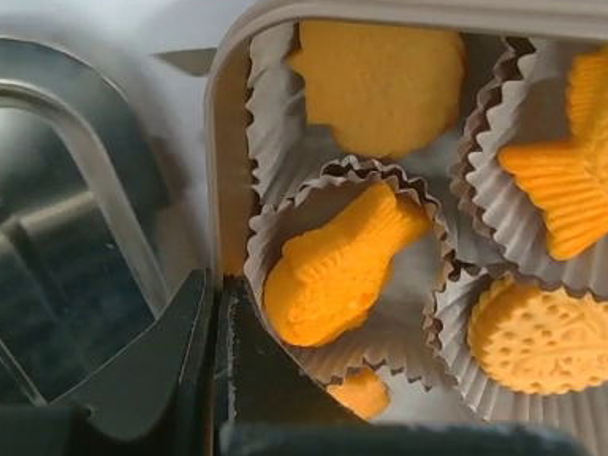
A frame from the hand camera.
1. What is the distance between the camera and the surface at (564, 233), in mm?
148 mm
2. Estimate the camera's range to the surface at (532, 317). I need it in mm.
164 mm
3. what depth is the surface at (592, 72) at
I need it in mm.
130 mm
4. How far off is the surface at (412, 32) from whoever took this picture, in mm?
132 mm
